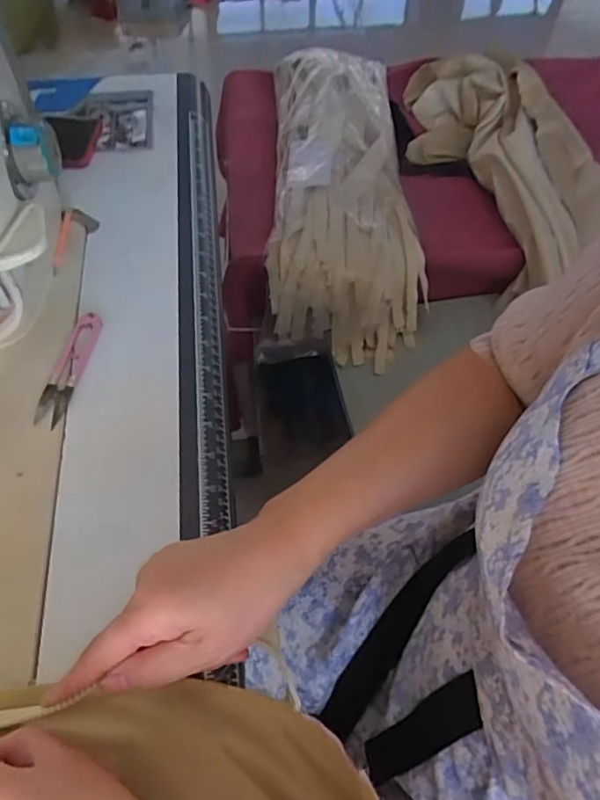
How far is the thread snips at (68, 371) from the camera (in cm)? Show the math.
Edge pixels: (87, 313), (37, 424)
True span ≈ 9.5 cm
Span in pixels = √((87 − 37)² + (424 − 313)²) = 122 px
Focal length ≈ 570 px
Depth = focal length × true span ÷ span in pixels = 570 × 9.5 ÷ 122 = 44.4 cm
